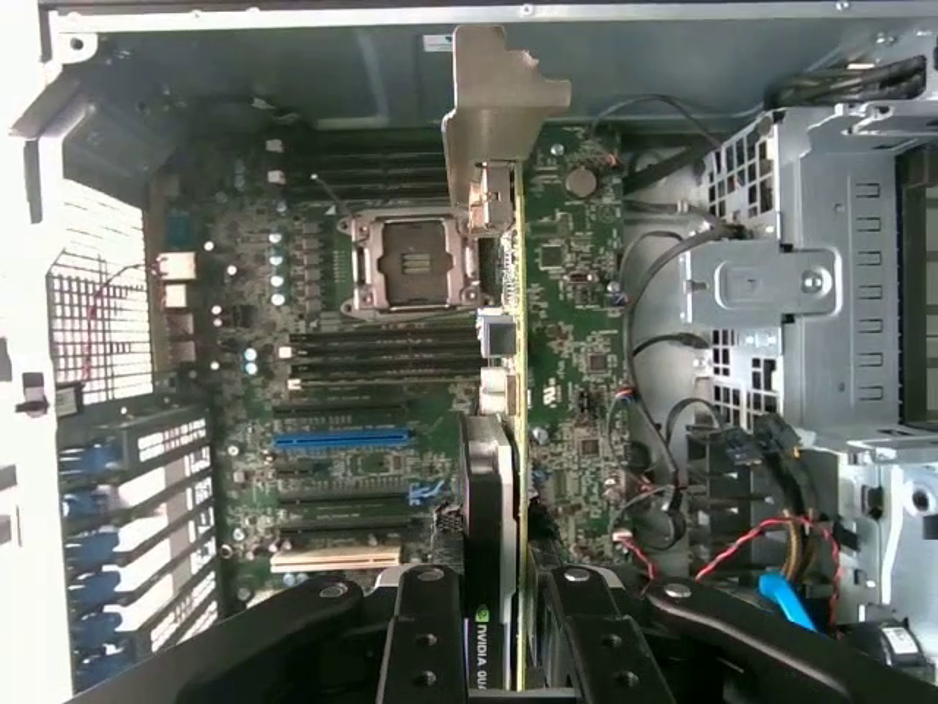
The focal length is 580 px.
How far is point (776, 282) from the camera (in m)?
0.319
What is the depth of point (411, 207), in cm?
38.9
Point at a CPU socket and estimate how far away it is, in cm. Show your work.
Location: (415, 264)
Edges: (353, 265), (476, 260)
Size in the image = √((476 − 353)² + (265 − 260)²) = 123 px
Actual size ≈ 8.2 cm
Depth = focal length × actual size / size in the image = 580 × 8.2 / 123 = 38.7 cm
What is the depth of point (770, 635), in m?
0.086
